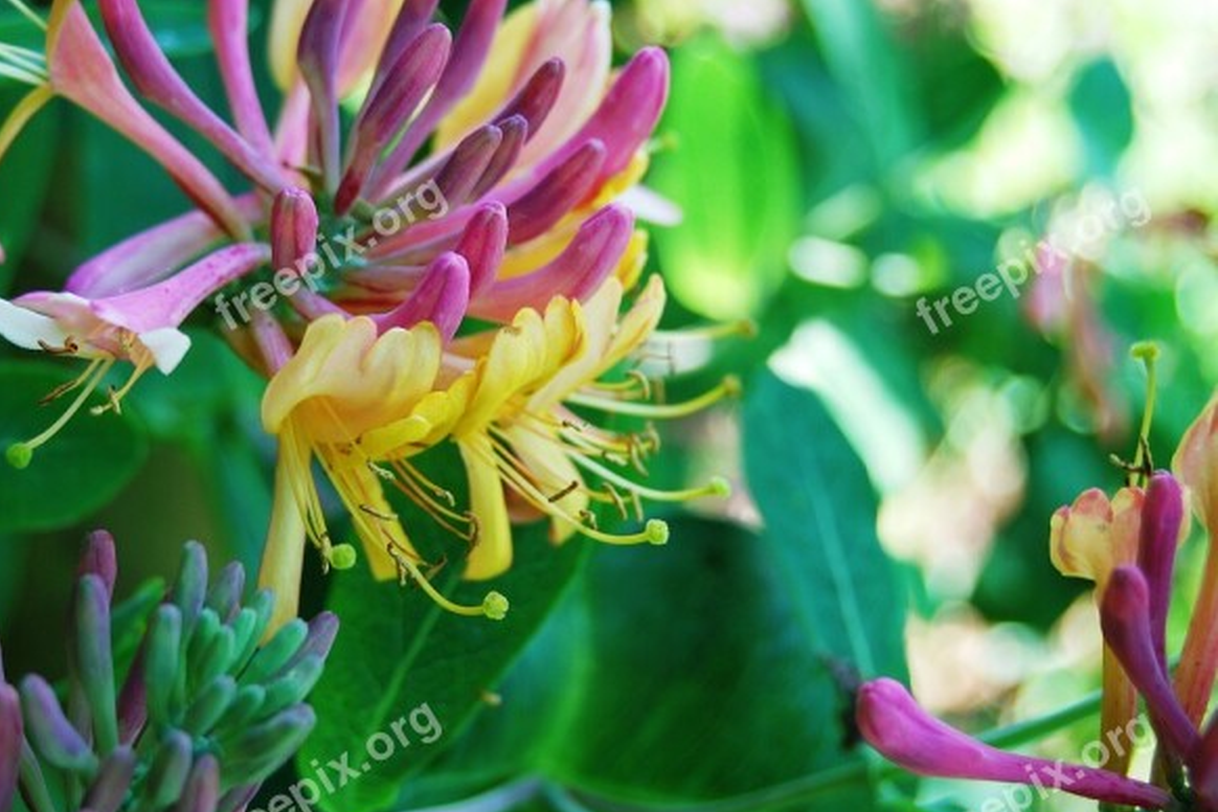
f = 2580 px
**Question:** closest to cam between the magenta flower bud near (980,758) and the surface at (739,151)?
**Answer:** The magenta flower bud near (980,758)

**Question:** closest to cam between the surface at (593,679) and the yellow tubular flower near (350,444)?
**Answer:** The yellow tubular flower near (350,444)

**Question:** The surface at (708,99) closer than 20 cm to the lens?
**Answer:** No

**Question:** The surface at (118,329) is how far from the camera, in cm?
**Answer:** 24.3 cm

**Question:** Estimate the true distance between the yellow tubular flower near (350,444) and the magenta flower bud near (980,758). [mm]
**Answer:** 68 mm

